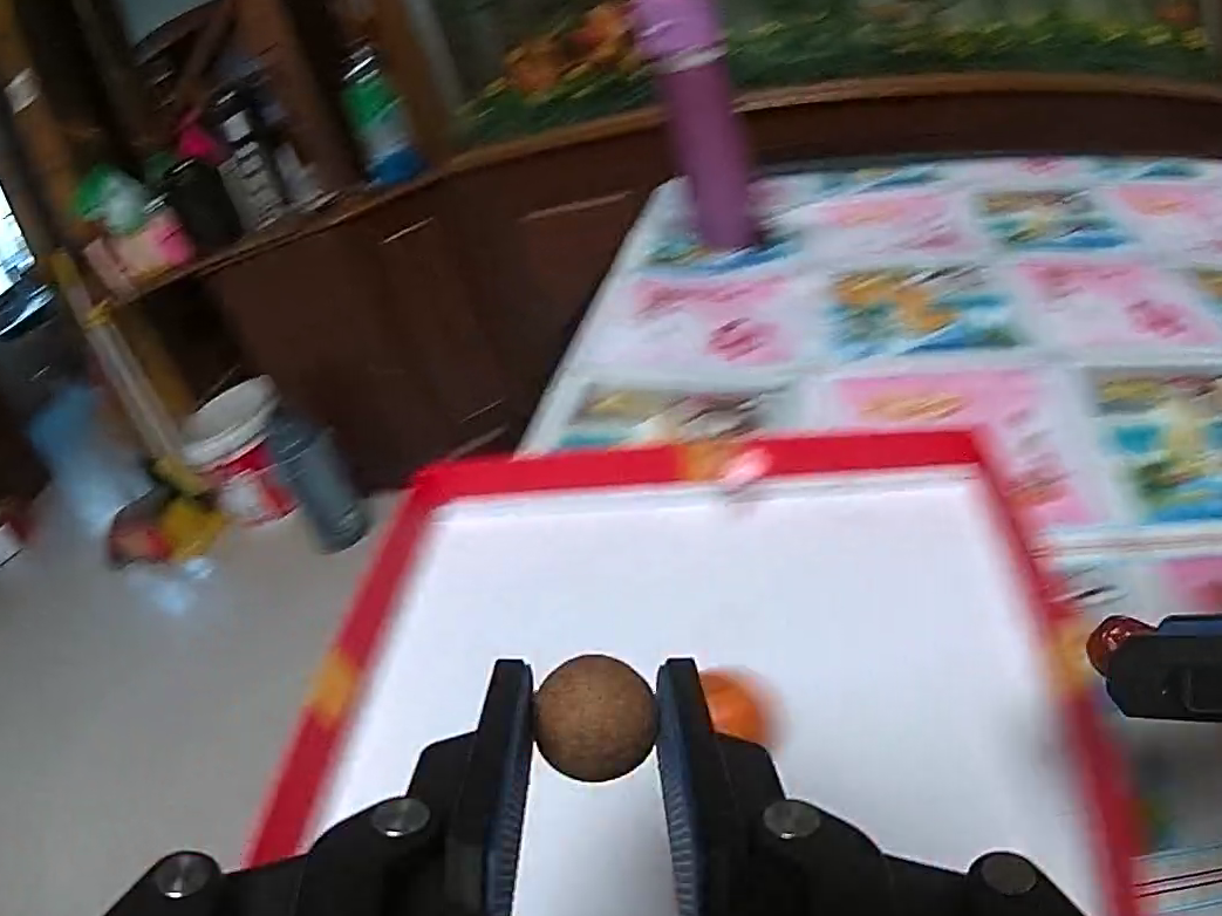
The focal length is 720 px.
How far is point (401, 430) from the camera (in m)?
1.65
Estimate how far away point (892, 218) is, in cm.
53.6
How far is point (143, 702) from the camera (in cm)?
142.2
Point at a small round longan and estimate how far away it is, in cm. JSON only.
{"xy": [598, 722], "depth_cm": 11.1}
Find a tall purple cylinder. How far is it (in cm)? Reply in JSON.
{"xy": [697, 118], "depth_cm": 49.4}
